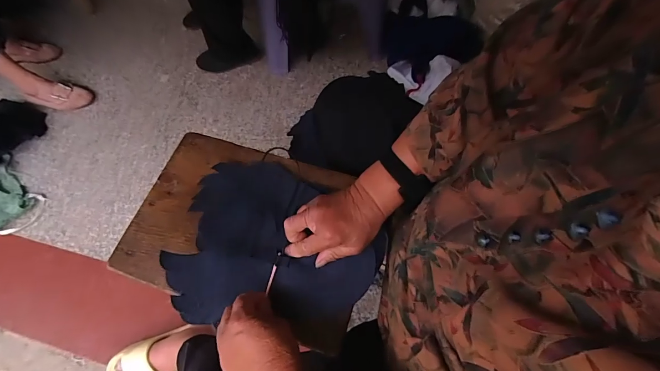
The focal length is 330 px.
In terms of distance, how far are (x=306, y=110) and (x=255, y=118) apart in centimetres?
16.8

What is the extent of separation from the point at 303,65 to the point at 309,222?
849mm

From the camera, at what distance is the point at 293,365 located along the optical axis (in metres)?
0.309

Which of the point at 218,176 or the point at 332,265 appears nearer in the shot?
the point at 332,265

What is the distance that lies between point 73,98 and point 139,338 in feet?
2.787

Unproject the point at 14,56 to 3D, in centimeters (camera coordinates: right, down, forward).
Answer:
(-113.2, -46.1, 118.0)

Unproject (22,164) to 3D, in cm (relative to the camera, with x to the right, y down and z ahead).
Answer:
(-96.8, -6.6, 104.1)

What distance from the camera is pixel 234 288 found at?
0.406 m

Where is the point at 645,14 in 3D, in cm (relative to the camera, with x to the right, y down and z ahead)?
(17.6, -9.6, 18.8)

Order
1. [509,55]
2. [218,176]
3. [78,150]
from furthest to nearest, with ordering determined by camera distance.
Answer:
[78,150] → [218,176] → [509,55]

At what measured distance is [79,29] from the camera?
4.441 feet

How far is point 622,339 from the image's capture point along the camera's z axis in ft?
0.511

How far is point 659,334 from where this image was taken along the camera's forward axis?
0.146 m

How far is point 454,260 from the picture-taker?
266mm

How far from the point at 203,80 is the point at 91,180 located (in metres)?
0.473

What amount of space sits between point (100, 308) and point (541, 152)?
1.006m

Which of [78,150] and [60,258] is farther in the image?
[78,150]

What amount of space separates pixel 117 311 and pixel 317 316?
685 mm

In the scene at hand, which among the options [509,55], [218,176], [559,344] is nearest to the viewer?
[559,344]

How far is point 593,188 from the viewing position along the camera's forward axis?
188 mm

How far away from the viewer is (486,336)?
0.700 feet

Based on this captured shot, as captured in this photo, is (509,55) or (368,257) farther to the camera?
(368,257)

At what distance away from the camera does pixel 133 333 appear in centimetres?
80.0
